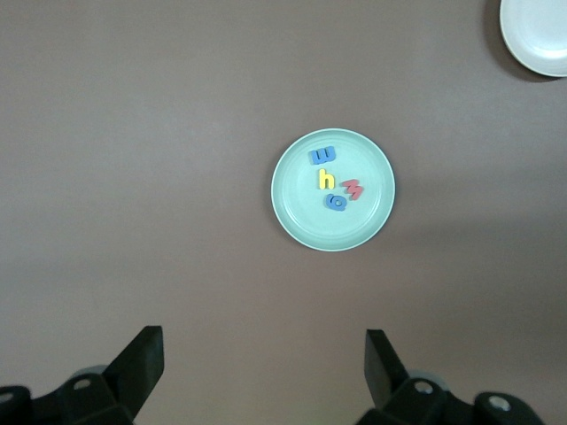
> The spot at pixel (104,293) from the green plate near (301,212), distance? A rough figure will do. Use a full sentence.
The distance from the spot at pixel (104,293) to the green plate near (301,212) is 39cm.
